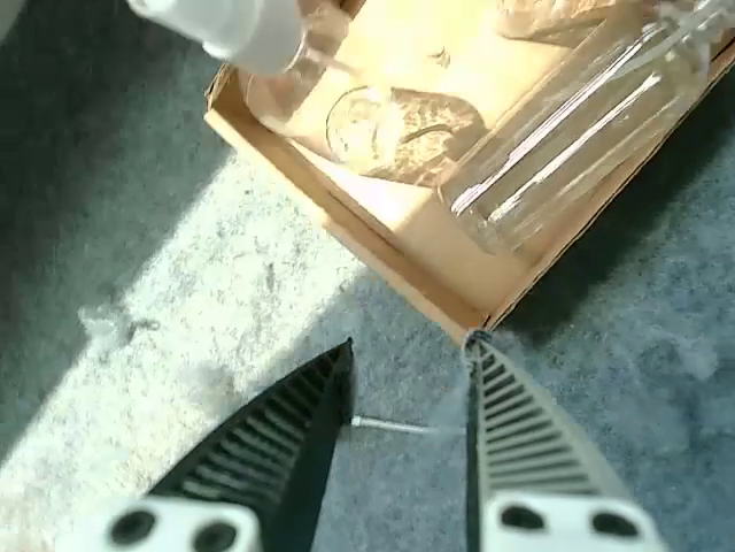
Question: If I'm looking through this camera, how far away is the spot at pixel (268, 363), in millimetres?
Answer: 266

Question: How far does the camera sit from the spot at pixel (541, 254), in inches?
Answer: 8.8

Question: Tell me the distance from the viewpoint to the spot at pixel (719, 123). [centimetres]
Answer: 20.3

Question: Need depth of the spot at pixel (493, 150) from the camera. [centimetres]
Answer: 22.7

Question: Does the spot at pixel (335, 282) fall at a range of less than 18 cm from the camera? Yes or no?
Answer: no

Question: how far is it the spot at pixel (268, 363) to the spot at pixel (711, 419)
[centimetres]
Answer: 19.9

